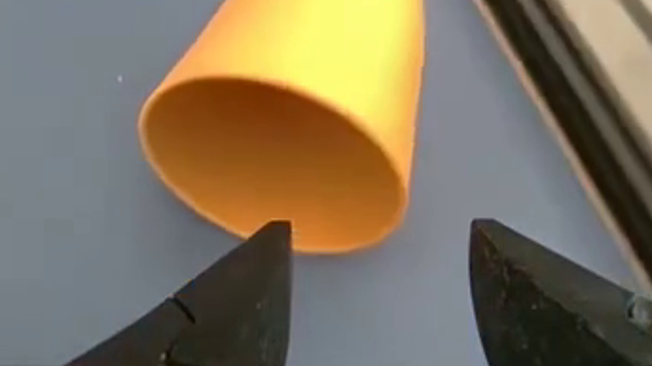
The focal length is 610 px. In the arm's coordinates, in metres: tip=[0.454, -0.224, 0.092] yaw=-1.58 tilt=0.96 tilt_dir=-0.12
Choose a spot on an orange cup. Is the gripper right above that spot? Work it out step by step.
Orange cup: pixel (281, 112)
Spot straight below the gripper: (308, 364)
Error right in the image: about -0.012 m
Error up in the image: about 0.082 m
Image right, in the arm's axes = (cos(yaw), sin(yaw)) = (cos(-1.58), sin(-1.58)) = (-0.009, -1.000)
Image up, in the arm's axes = (-sin(yaw), cos(yaw)) = (1.000, -0.009)
Move = error right * image right + error up * image up = -0.012 * (-0.009, -1.000) + 0.082 * (1.000, -0.009) = (0.082, 0.011) m
Goal = tip + move = (0.454, -0.224) + (0.082, 0.011) = (0.536, -0.213) m
Distance to move = sqrt(0.082^2 + 0.011^2) = 0.083 m
Lined up (within 0.02 m)? 0.083 >= 0.02, so no
